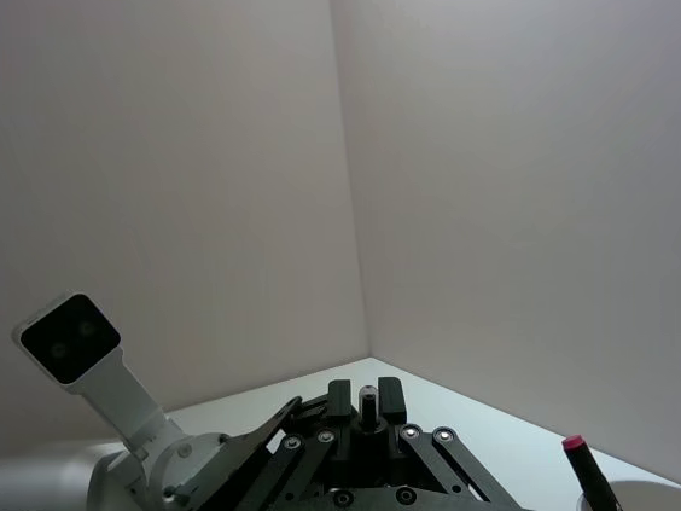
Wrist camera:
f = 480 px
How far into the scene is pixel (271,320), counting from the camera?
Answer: About 874mm.
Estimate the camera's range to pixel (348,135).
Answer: About 900mm.
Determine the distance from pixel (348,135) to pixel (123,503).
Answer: About 702mm.
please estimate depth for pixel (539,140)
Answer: About 548mm.
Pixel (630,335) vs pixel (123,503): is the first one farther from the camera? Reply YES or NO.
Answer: YES.
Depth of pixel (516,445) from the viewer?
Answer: About 584mm.
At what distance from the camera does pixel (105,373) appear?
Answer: About 279mm.
